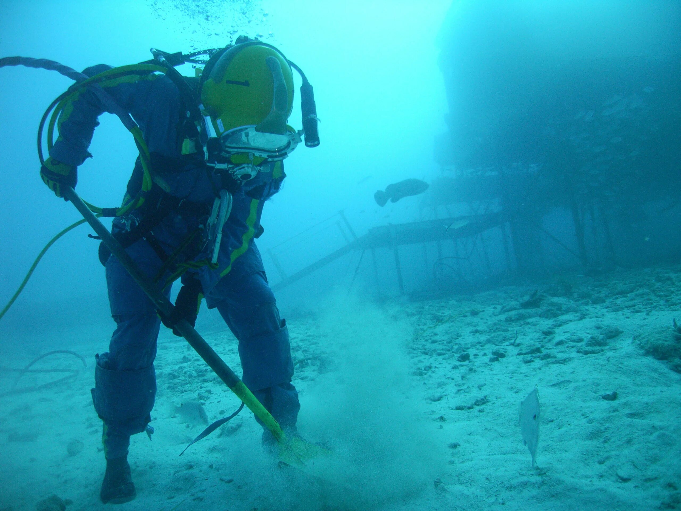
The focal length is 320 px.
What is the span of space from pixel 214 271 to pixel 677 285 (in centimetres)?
596

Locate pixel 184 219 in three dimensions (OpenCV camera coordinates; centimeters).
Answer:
(-91, -21, 187)

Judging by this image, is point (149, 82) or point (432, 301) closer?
point (149, 82)

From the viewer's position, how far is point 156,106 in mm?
1743

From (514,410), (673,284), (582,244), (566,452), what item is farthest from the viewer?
(582,244)

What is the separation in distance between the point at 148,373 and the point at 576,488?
1998 millimetres

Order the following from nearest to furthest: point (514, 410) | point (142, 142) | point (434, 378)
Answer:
point (142, 142) → point (514, 410) → point (434, 378)

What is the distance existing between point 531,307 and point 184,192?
4972mm

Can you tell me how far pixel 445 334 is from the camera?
439cm

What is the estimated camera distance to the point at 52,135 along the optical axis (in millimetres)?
1854

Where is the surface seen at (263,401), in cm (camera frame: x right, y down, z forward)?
(-43, 82, 180)

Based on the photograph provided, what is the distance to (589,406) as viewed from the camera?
5.38 feet

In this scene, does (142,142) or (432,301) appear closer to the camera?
(142,142)

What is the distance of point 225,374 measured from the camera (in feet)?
5.16

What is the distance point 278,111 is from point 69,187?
1.30m

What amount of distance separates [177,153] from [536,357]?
3.04 meters

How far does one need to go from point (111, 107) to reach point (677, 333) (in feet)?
12.3

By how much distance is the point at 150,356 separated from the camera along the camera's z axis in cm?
180

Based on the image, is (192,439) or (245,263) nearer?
(245,263)

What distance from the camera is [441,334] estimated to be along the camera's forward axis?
4.41 m

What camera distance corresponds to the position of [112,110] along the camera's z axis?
5.73ft

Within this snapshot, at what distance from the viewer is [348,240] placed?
44.7ft

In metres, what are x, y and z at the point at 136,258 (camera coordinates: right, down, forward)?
(-1.14, 0.01, 1.78)
